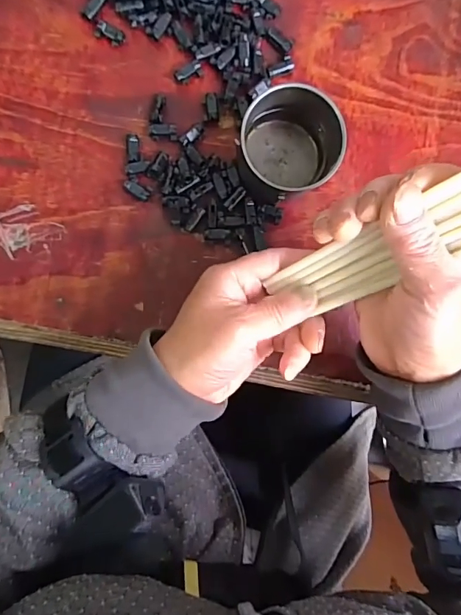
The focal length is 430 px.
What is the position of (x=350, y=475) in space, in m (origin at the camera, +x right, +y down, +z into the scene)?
(0.123, 0.172, 0.444)

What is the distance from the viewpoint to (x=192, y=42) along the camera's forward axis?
37.1 cm

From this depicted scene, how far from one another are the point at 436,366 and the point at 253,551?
224mm

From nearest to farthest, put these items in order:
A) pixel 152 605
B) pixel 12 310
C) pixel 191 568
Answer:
pixel 152 605, pixel 191 568, pixel 12 310

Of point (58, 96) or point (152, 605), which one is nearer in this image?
point (152, 605)

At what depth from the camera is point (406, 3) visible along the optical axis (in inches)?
15.31

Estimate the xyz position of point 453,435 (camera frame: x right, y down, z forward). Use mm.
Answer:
(141, 81, 274)

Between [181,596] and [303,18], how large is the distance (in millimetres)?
469

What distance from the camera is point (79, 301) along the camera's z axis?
0.369m

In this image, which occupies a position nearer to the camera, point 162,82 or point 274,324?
point 274,324

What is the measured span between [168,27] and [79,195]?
6.36 inches

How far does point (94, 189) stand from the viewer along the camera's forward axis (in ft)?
1.230

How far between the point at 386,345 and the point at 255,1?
1.039 ft

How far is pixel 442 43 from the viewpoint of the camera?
393 mm

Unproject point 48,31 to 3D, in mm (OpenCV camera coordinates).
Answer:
(-156, -237, 371)

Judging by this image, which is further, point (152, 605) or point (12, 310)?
point (12, 310)

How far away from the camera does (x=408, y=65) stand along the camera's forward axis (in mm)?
391

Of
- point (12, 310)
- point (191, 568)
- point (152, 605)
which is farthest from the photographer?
point (12, 310)

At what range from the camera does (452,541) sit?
26.9 centimetres

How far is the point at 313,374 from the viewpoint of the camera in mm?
386

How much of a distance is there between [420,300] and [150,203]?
241mm

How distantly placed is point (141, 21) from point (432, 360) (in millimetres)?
355

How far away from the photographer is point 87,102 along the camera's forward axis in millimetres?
373
